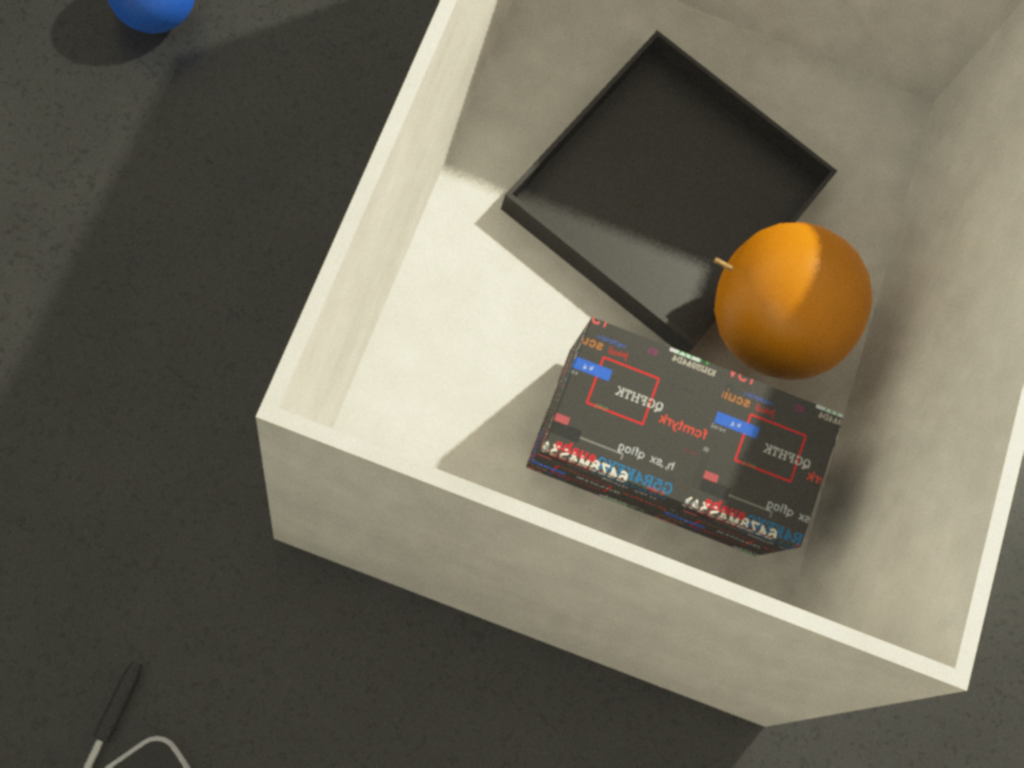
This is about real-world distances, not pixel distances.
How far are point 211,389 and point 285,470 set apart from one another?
0.593ft

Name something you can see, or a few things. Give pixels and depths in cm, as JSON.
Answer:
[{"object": "tray", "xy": [664, 188], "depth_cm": 74.7}]

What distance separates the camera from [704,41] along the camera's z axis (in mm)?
782

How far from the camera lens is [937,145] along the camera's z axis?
0.747 metres

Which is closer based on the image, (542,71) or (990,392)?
(990,392)

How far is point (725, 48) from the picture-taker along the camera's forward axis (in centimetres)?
78.3

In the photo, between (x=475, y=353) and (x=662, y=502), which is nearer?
(x=662, y=502)

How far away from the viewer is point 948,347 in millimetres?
601

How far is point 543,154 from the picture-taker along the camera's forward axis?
28.55 inches

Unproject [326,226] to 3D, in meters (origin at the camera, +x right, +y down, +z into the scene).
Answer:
(-0.098, -0.083, 0.719)

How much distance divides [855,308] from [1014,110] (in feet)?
0.384

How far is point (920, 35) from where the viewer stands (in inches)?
29.23

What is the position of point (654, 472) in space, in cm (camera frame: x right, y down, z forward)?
(6.5, 4.1, 62.2)

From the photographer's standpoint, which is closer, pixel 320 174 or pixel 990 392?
pixel 990 392

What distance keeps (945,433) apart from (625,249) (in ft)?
0.744

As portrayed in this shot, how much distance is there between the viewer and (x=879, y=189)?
0.769 meters

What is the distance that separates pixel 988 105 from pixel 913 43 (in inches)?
3.40

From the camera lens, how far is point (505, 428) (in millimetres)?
697
